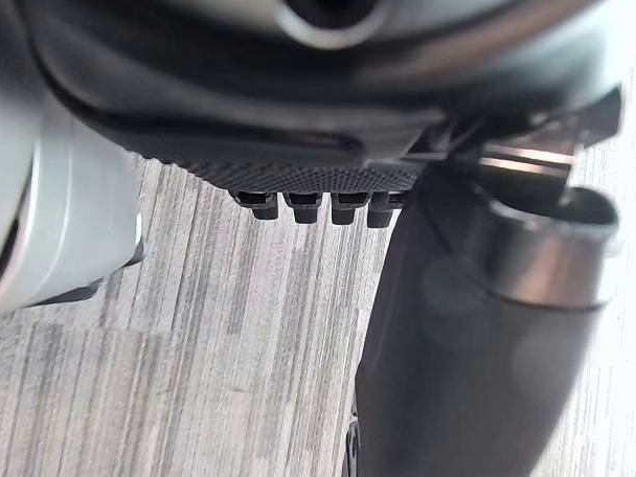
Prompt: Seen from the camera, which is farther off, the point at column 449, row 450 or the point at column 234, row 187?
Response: The point at column 234, row 187.

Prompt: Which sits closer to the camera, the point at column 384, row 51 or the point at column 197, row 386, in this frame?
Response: The point at column 384, row 51.

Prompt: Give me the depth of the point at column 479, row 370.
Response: 0.05 m.

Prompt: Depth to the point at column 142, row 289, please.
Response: 0.52 m.

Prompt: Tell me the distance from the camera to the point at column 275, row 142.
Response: 0.06 m.

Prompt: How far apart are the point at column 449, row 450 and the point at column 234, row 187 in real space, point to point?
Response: 0.09 m.

